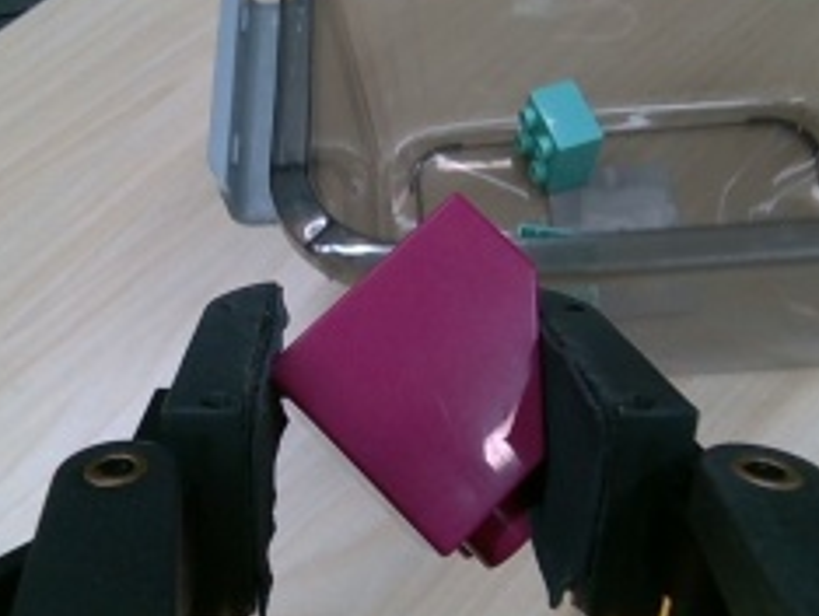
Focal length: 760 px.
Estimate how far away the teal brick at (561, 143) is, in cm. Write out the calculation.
Physical size: about 4.5 cm
Opposite edges: (544, 90), (577, 190)
Size in the image = sqrt((577 - 544)^2 + (190 - 90)^2) = 105 px
Distance from the camera = focal length * physical size / size in the image = 760 * 4.5 / 105 = 32.6 cm
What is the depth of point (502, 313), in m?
0.10
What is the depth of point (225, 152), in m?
0.22
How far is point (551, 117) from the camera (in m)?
0.31
